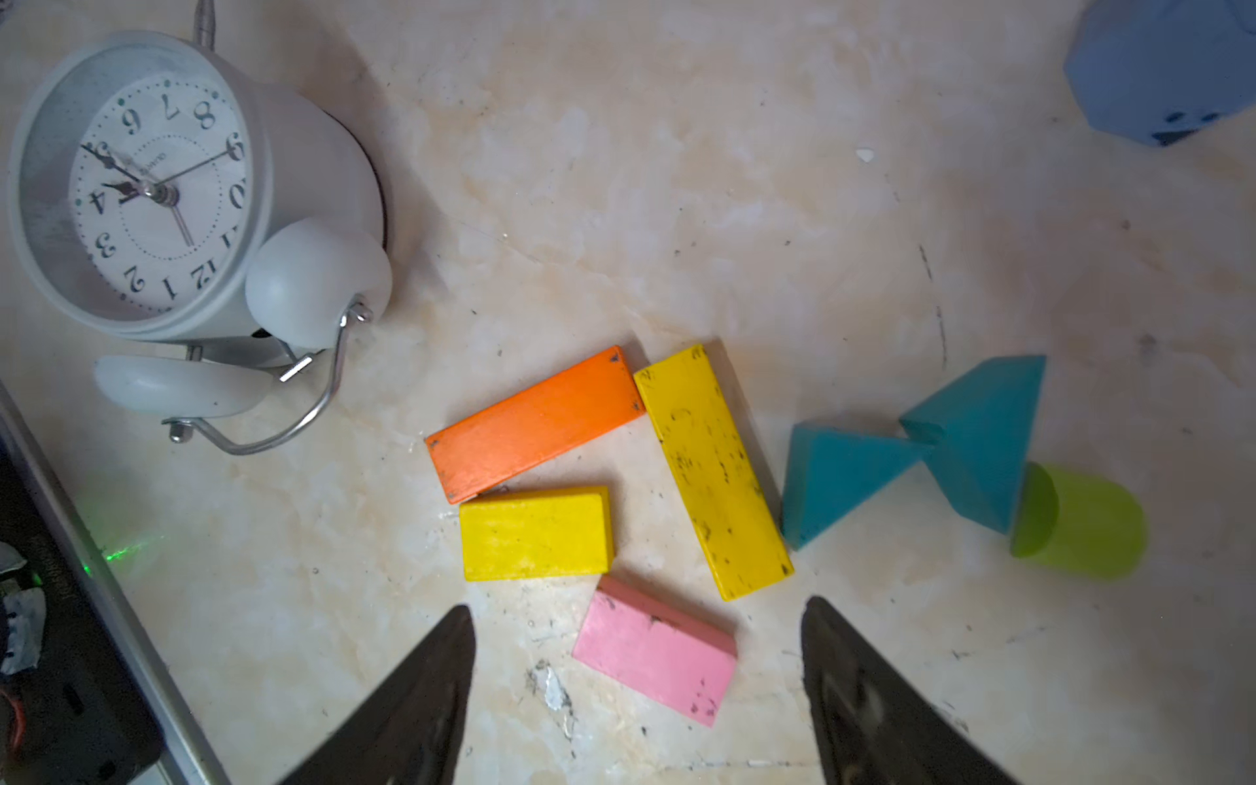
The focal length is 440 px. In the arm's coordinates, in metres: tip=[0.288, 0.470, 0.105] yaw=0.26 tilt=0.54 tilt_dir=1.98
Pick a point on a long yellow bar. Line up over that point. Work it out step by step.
Long yellow bar: at (714, 471)
Where the gripper would land: (650, 533)
Offset right in the image ~ 0.026 m
Offset up in the image ~ 0.026 m
Image right, in the arm's axes = (cos(yaw), sin(yaw)) = (cos(0.26), sin(0.26)) = (0.966, 0.257)
Image up, in the arm's axes = (-sin(yaw), cos(yaw)) = (-0.257, 0.966)
Move = offset right * image right + offset up * image up = 0.026 * (0.966, 0.257) + 0.026 * (-0.257, 0.966) = (0.018, 0.032) m
Target = tip + move = (0.288, 0.470) + (0.018, 0.032) = (0.306, 0.502) m
Distance to move = sqrt(0.018**2 + 0.032**2) = 0.037 m
Already lined up (within 0.02 m)? 0.037 >= 0.02, so no
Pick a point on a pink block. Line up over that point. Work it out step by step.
Pink block: at (653, 647)
Where the gripper would land: (650, 533)
Offset right in the image ~ 0.002 m
Offset up in the image ~ -0.038 m
Image right, in the arm's axes = (cos(yaw), sin(yaw)) = (cos(0.26), sin(0.26)) = (0.966, 0.257)
Image up, in the arm's axes = (-sin(yaw), cos(yaw)) = (-0.257, 0.966)
Move = offset right * image right + offset up * image up = 0.002 * (0.966, 0.257) + (-0.038) * (-0.257, 0.966) = (0.012, -0.036) m
Target = tip + move = (0.288, 0.470) + (0.012, -0.036) = (0.300, 0.434) m
Distance to move = sqrt(0.012**2 + (-0.036)**2) = 0.038 m
Already lined up (within 0.02 m)? 0.038 >= 0.02, so no
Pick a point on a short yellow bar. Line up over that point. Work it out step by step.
Short yellow bar: at (538, 532)
Where the gripper would land: (650, 533)
Offset right in the image ~ -0.044 m
Offset up in the image ~ 0.001 m
Image right, in the arm's axes = (cos(yaw), sin(yaw)) = (cos(0.26), sin(0.26)) = (0.966, 0.257)
Image up, in the arm's axes = (-sin(yaw), cos(yaw)) = (-0.257, 0.966)
Move = offset right * image right + offset up * image up = -0.044 * (0.966, 0.257) + 0.001 * (-0.257, 0.966) = (-0.043, -0.010) m
Target = tip + move = (0.288, 0.470) + (-0.043, -0.010) = (0.245, 0.460) m
Distance to move = sqrt((-0.043)**2 + (-0.010)**2) = 0.044 m
Already lined up (within 0.02 m)? 0.044 >= 0.02, so no
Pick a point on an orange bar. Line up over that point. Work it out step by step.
Orange bar: at (538, 425)
Where the gripper would land: (650, 533)
Offset right in the image ~ -0.045 m
Offset up in the image ~ 0.042 m
Image right, in the arm's axes = (cos(yaw), sin(yaw)) = (cos(0.26), sin(0.26)) = (0.966, 0.257)
Image up, in the arm's axes = (-sin(yaw), cos(yaw)) = (-0.257, 0.966)
Move = offset right * image right + offset up * image up = -0.045 * (0.966, 0.257) + 0.042 * (-0.257, 0.966) = (-0.054, 0.029) m
Target = tip + move = (0.288, 0.470) + (-0.054, 0.029) = (0.234, 0.499) m
Distance to move = sqrt((-0.054)**2 + 0.029**2) = 0.061 m
Already lined up (within 0.02 m)? 0.061 >= 0.02, so no
